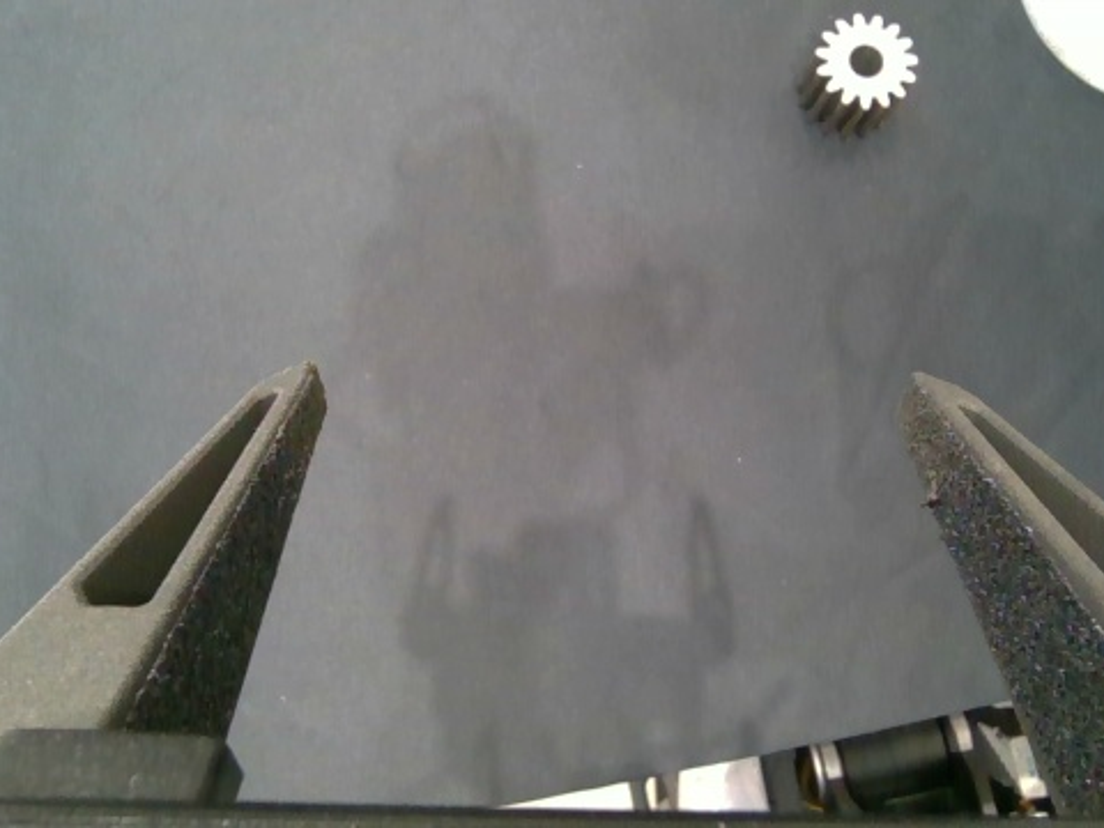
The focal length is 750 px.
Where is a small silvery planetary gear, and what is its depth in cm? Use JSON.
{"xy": [859, 77], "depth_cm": 31.2}
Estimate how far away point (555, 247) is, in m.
0.330
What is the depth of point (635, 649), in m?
0.312
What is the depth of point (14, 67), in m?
0.335
